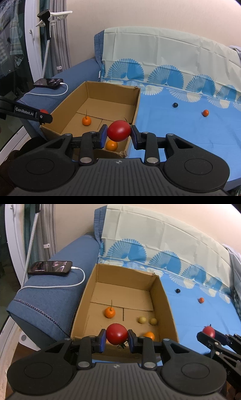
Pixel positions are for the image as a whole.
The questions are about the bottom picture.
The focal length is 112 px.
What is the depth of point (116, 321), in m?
0.403
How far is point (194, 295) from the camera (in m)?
0.648
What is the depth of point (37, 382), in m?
0.035
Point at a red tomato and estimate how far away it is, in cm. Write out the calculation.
Pixel: (117, 334)
Edges: (116, 323), (117, 345)
Apparent span = √((117 − 116)² + (345 − 323)²) = 22 px
Real span ≈ 2.9 cm
Depth = focal length × real span ÷ apparent span = 112 × 2.9 ÷ 22 = 14.8 cm
